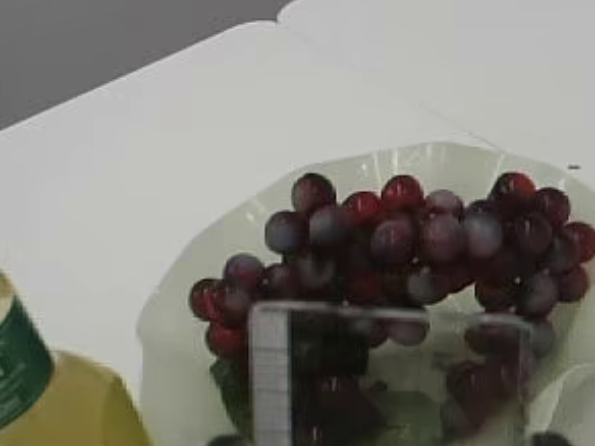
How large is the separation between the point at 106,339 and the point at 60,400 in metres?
0.251

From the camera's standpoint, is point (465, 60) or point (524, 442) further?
point (465, 60)

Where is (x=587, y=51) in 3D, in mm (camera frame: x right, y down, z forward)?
(193, -114, 656)

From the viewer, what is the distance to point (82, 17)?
1256 millimetres

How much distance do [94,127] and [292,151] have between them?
0.175m

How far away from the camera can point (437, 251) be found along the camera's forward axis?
38.5 cm

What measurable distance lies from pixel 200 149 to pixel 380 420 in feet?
1.902

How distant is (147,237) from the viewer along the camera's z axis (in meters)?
0.608

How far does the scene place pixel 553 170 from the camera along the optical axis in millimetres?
466

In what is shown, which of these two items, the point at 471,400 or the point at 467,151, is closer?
the point at 471,400

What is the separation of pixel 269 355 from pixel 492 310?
32.7cm

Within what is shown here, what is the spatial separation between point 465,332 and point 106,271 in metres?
0.500

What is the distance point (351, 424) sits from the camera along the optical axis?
109 mm

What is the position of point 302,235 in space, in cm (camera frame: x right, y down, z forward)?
(0.2, 0.5, 40.4)

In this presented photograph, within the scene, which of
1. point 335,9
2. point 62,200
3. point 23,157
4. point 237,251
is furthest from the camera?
point 335,9

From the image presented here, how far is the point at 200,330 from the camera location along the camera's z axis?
44.2 cm

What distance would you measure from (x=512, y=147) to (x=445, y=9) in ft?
0.681

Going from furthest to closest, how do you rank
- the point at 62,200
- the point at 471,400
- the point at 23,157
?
the point at 23,157 > the point at 62,200 > the point at 471,400

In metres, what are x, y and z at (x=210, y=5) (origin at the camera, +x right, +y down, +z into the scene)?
(-0.108, -0.275, 1.291)

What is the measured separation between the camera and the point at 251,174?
0.636m

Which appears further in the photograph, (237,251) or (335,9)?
(335,9)

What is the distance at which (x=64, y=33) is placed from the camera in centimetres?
126.0

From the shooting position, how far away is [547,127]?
0.596 metres
